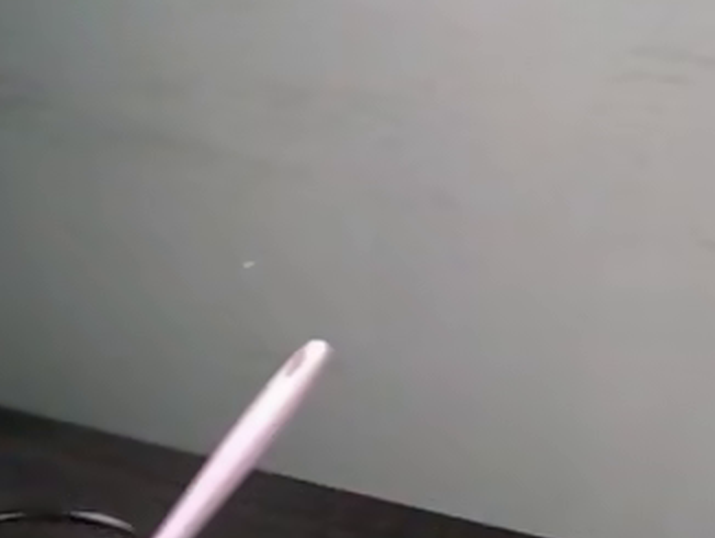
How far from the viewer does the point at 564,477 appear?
82.5 cm

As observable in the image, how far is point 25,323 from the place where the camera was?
1.001 meters

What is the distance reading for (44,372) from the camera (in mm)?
1008

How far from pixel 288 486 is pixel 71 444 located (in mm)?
144

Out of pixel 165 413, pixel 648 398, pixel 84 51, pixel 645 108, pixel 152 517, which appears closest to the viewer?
pixel 152 517

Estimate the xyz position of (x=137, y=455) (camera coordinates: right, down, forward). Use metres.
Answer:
(-0.136, 0.117, 0.558)

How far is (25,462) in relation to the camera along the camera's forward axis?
54.6 cm

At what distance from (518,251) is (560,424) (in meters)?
0.175

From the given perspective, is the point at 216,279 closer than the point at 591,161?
No

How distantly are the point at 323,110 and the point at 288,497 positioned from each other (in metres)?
0.415

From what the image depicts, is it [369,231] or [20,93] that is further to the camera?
[20,93]

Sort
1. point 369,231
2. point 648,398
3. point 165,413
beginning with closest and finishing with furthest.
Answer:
point 648,398 → point 369,231 → point 165,413

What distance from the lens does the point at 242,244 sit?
2.900 feet

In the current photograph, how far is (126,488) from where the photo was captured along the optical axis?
0.522 meters

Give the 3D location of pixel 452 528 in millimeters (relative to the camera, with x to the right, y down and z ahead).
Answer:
(56, 152, 497)

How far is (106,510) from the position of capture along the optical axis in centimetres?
50.0

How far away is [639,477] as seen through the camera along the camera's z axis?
79.8 centimetres

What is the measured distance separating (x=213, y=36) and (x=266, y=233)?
0.190m

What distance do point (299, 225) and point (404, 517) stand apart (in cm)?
40.9

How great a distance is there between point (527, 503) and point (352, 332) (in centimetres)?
24.6

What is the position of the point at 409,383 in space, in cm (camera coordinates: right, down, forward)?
(5.2, 11.4, 85.6)

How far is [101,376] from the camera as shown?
38.68 inches

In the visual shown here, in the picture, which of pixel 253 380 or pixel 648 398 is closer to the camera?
pixel 648 398
